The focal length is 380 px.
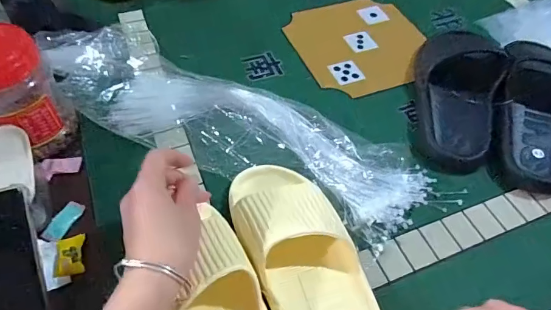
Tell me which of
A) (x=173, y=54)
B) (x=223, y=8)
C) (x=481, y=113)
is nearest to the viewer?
(x=481, y=113)

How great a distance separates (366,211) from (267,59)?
29.2 cm

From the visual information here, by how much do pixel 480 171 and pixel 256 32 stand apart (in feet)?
1.277

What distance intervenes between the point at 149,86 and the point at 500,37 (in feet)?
1.861

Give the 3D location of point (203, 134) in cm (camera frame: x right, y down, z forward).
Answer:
(-9.0, -2.6, 48.0)

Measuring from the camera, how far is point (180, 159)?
35.2cm

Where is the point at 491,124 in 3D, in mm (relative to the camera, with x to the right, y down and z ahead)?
(276, -39, 493)

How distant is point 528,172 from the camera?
0.465 metres

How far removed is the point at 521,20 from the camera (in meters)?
0.641

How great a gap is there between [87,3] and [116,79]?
226 millimetres

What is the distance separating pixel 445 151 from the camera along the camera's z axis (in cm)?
47.5

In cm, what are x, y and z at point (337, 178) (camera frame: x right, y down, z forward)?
(7.1, 2.7, 44.1)

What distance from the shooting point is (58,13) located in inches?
23.17

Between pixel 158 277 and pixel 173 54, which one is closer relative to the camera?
pixel 158 277

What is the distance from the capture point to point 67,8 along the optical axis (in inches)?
23.99

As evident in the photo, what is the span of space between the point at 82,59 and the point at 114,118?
0.318 ft

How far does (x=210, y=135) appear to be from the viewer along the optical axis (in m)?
0.481

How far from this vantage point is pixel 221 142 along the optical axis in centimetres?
47.8

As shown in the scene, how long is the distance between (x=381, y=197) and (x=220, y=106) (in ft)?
0.759

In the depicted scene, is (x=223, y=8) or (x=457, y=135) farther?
(x=223, y=8)

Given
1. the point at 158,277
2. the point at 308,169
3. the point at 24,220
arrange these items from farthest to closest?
the point at 308,169 → the point at 24,220 → the point at 158,277

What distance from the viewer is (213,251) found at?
0.331 meters

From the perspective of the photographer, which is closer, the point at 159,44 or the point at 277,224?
the point at 277,224
